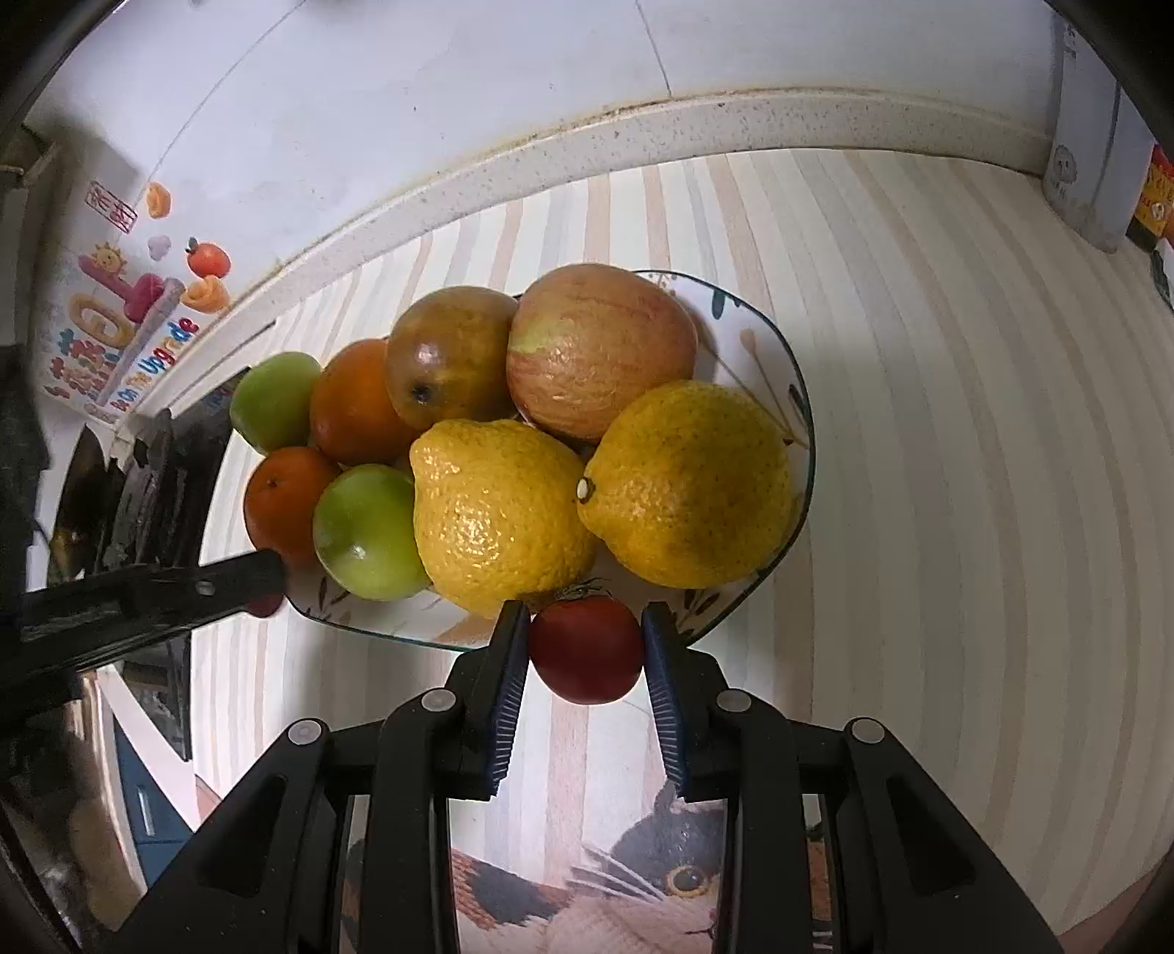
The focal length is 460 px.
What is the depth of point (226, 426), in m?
0.351
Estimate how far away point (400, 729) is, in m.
0.069
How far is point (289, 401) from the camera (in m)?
0.197
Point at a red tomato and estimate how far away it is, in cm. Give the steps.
Location: (585, 650)
Endpoints: (537, 672), (637, 620)
Apparent span = √((637 − 537)² + (672 − 620)²) = 113 px
Physical span ≈ 3.0 cm
Depth = focal length × physical span / apparent span = 460 × 3.0 / 113 = 12.2 cm
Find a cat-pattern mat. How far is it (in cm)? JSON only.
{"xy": [661, 881], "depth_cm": 12.5}
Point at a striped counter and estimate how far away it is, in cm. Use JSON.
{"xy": [954, 441], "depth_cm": 13.6}
